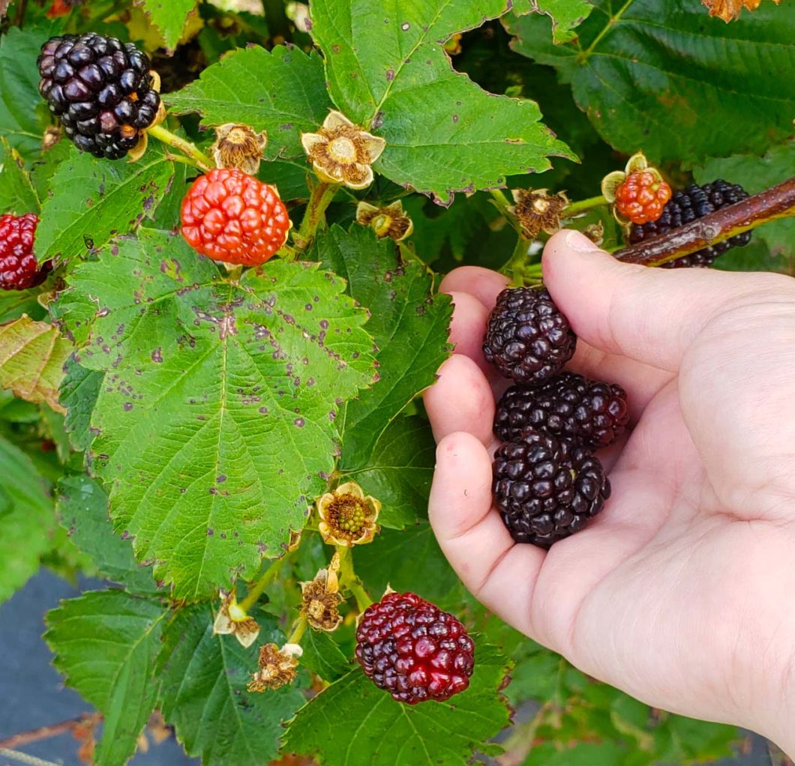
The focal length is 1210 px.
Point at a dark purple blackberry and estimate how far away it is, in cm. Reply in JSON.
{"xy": [565, 411], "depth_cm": 25.7}
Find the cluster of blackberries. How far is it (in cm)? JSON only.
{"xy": [547, 421], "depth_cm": 25.9}
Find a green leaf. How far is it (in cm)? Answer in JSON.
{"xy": [212, 399], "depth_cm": 22.1}
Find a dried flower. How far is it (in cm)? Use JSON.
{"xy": [343, 152], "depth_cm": 22.1}
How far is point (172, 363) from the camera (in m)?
0.221
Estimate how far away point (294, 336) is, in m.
0.222
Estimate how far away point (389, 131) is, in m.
0.229
